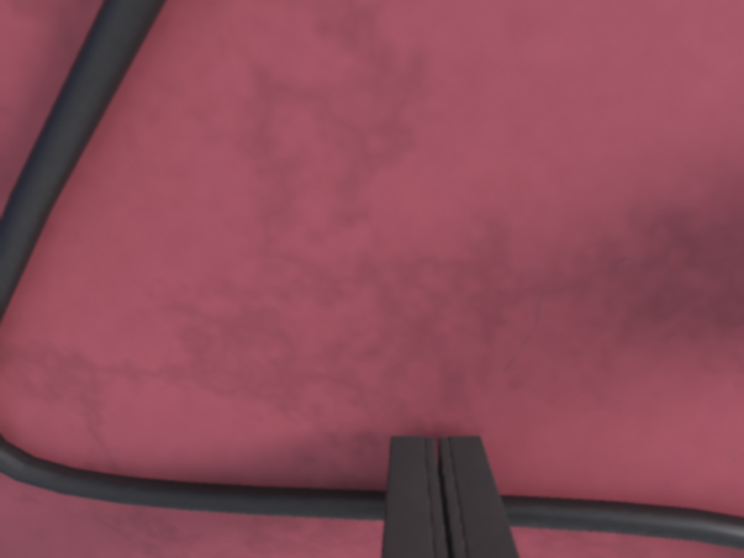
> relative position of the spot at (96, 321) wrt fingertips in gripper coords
7.2 cm left, 3.3 cm up, 1.1 cm forward
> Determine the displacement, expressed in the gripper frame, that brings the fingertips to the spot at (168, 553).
7.5 cm left, 5.1 cm down, 2.5 cm forward
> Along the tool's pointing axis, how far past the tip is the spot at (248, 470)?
1.4 cm
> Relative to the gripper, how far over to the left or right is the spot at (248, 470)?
4.5 cm left
